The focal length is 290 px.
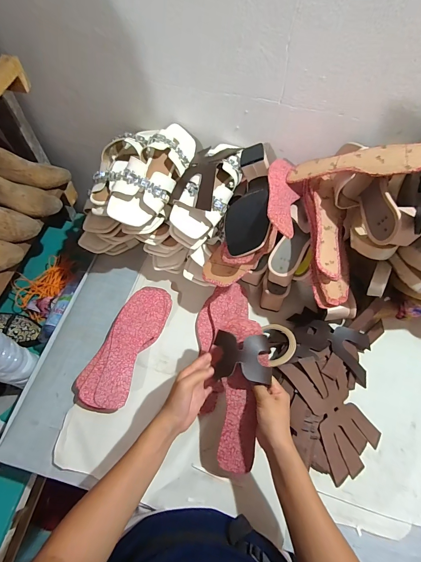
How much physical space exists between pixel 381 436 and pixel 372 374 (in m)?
0.115

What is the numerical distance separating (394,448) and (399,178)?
0.490 m

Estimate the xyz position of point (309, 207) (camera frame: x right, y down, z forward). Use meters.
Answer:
(0.191, -0.139, 0.575)

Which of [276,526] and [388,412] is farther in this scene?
[388,412]

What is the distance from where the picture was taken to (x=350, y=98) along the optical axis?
53.4cm

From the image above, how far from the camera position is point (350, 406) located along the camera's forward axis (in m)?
0.535

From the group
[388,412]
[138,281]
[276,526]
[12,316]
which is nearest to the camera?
[276,526]

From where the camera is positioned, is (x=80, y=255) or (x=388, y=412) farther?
(x=80, y=255)

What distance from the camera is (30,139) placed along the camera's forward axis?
2.388 feet

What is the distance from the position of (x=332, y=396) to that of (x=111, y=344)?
42.9 cm

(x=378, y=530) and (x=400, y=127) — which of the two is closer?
(x=378, y=530)

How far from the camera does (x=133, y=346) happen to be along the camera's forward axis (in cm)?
56.1

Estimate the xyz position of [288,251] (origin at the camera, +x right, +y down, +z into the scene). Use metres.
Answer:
(0.152, -0.055, 0.581)

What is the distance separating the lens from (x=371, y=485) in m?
0.476

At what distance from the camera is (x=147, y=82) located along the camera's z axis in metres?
0.613

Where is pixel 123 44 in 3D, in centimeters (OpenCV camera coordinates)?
(-16.4, -43.8, 57.8)

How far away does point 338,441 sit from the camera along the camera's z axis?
50.1cm

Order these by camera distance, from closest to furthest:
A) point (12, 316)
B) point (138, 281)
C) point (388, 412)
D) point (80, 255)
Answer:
point (388, 412), point (138, 281), point (12, 316), point (80, 255)

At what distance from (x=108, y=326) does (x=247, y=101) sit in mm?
528

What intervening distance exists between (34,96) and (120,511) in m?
0.823

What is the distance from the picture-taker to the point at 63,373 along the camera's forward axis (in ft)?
1.839

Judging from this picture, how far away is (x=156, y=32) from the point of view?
0.537m

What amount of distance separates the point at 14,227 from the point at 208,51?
52.2 cm
